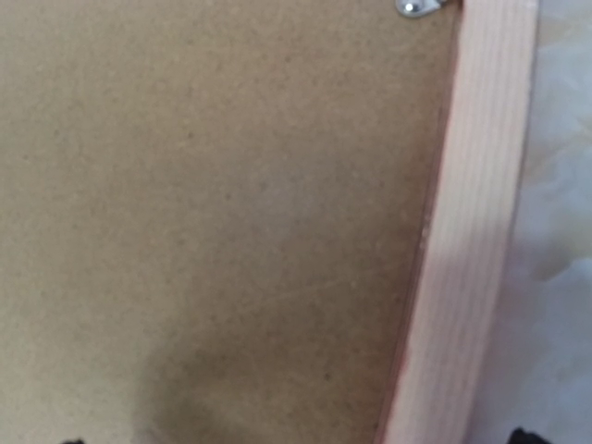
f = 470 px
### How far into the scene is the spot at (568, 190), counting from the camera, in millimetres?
I'd estimate 103 mm.

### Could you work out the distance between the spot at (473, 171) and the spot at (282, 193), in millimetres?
Roughly 45 mm.

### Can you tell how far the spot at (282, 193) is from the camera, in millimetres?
Approximately 114 mm.

